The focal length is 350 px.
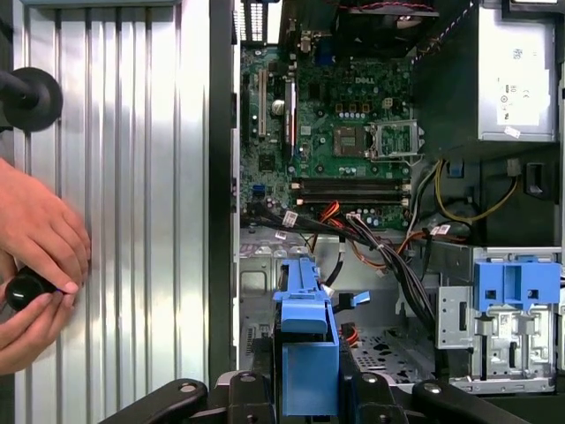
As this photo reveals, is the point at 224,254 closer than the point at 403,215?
Yes

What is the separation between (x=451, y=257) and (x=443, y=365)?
0.363 feet

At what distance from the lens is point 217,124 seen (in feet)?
1.005

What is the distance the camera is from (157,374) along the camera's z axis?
18.87 inches

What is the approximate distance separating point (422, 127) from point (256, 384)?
0.431 meters

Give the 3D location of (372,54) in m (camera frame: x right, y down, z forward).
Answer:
(0.115, -0.201, 0.435)

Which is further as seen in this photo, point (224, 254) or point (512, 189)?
point (512, 189)

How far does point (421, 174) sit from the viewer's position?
19.20 inches

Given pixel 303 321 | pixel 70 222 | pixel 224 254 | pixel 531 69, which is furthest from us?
pixel 70 222

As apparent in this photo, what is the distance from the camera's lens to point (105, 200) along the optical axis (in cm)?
47.2

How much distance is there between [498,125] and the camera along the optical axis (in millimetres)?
343

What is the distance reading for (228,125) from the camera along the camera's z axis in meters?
0.307

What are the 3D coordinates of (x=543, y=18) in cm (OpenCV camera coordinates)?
(26.2, -19.6, 34.7)

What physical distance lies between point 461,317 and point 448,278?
2.13 inches

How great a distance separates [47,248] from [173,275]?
152 mm

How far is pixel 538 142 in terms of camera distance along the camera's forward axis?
0.351 m

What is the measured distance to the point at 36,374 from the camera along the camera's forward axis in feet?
1.531

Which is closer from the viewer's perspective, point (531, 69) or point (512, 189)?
point (531, 69)

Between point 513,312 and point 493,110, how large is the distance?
0.198 m

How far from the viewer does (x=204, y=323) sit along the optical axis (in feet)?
1.572

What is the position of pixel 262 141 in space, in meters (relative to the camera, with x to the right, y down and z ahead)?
(-0.024, -0.098, 0.464)

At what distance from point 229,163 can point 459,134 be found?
0.248 metres

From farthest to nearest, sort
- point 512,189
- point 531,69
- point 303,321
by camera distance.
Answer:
point 512,189, point 531,69, point 303,321
